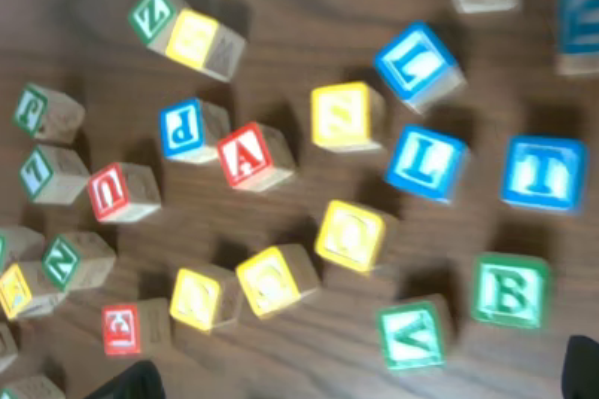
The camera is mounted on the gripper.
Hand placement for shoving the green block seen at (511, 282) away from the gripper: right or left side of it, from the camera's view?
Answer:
left
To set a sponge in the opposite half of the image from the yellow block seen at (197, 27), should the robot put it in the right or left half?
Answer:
right
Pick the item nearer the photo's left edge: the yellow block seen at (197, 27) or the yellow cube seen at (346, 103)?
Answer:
the yellow block
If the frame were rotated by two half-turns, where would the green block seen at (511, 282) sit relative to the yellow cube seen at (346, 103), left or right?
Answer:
right
